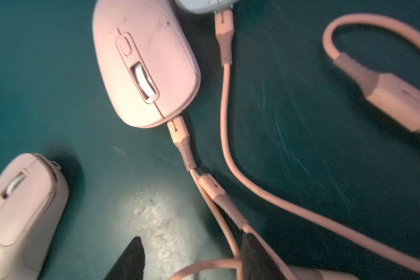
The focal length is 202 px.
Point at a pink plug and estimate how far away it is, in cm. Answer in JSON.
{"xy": [224, 32], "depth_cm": 12.1}
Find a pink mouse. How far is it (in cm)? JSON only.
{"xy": [145, 50], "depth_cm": 11.3}
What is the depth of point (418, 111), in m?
0.081
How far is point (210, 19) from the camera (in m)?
0.135
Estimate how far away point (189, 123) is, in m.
0.131
